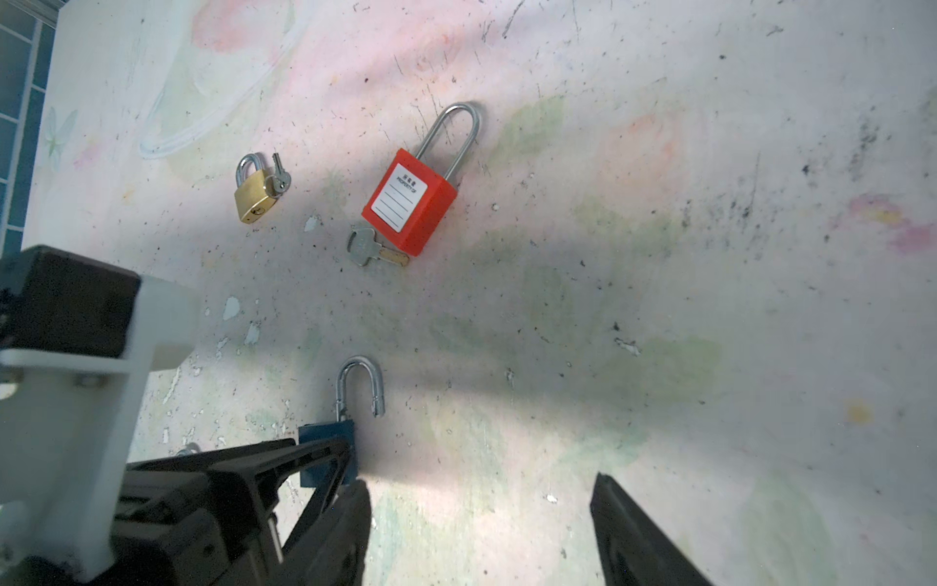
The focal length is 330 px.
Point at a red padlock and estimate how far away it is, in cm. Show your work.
Pixel: (415, 196)
Endpoints: (387, 239), (469, 103)
Size in pixels = √((469 - 387)² + (239 - 103)²) = 159 px
Physical size ≈ 9.4 cm
Depth = focal length · physical size / size in pixels = 330 · 9.4 / 159 = 19.5 cm
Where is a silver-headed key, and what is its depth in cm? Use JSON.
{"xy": [366, 249], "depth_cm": 22.2}
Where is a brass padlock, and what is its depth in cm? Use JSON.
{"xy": [261, 188], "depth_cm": 25.9}
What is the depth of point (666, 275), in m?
0.153
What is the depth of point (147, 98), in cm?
36.6
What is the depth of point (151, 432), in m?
0.297
